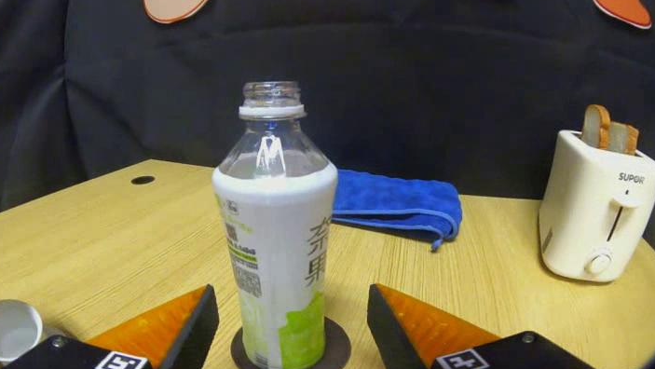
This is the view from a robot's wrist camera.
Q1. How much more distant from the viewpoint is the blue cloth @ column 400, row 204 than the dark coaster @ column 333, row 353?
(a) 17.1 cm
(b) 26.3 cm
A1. a

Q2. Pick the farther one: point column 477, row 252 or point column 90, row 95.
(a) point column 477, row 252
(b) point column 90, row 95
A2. b

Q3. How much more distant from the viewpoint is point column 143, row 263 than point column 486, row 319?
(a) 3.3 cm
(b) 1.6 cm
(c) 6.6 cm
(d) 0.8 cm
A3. c

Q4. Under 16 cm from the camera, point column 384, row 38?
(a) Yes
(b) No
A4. b

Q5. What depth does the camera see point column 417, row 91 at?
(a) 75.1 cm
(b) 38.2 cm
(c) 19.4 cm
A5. b

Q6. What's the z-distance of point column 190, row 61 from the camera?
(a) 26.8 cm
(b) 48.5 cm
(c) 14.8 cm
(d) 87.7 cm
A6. b

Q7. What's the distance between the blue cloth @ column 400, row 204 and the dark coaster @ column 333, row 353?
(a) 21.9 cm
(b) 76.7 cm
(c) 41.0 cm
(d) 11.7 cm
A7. a

